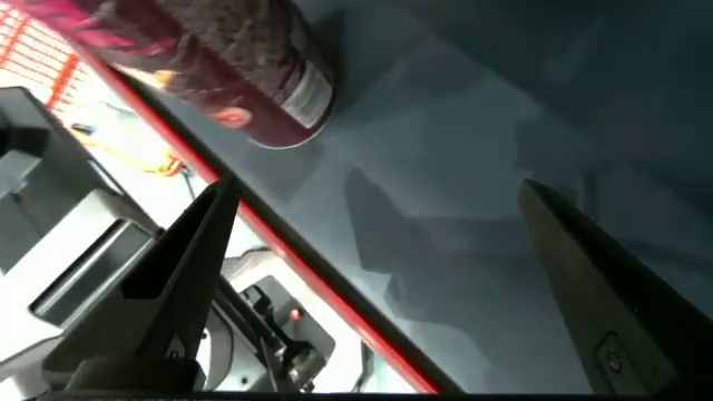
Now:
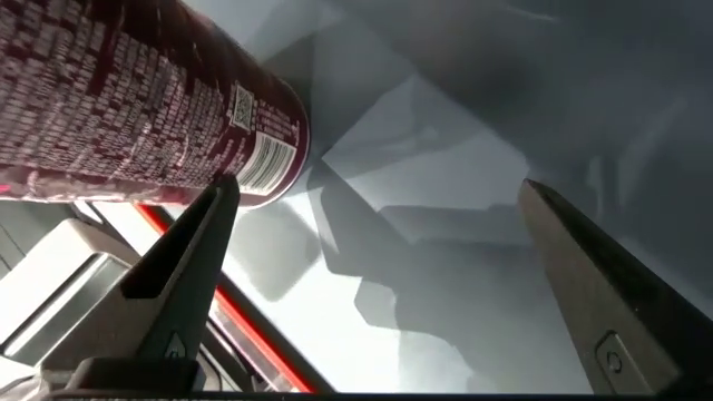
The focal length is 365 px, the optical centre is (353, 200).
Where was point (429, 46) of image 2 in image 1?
out of view
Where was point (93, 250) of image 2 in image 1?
[117, 215]
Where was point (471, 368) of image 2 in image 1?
[445, 236]
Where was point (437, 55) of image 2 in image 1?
out of view
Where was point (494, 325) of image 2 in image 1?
[461, 199]
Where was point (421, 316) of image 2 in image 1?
[402, 199]
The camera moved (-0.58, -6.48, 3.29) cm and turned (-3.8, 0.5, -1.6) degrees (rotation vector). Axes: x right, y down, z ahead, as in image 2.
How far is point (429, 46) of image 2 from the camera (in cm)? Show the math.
Match in image 1: out of view, so can't triangulate
Depth ≈ 16.4 cm
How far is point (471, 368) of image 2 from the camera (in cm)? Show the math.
Match in image 1: (445, 236)
Lens distortion: small
With the camera's turn undone = (445, 236) rotated by (3.8, -0.5, 1.6) degrees = (441, 214)
Parallax in y = 214 − 368 = -154 px
Pixels from centre = 214 − 200 = 14 px
Depth = (focal length × move down − pixels from centre × move ahead) ÷ parallax = (365 × (-6.48) − 14 × 3.29) ÷ (-154) = (-2365.2 − 46.06) ÷ (-154) = -2411.26 ÷ (-154) = 15.7 cm
